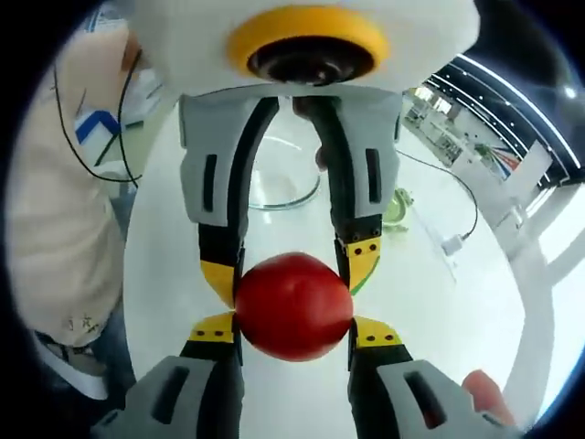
The spot at pixel <424, 307> has a depth from the camera of 26.2 cm.
In camera coordinates, the spot at pixel <316, 347> has a depth of 8.6 cm.
Looking through the camera, the spot at pixel <236, 320> is about 9.4 cm away.
The photo places the spot at pixel <297, 324> at a depth of 8.4 cm.
The depth of the spot at pixel <293, 355> is 8.6 cm.
The spot at pixel <424, 307> and the spot at pixel <260, 294> are 30.3 cm apart.
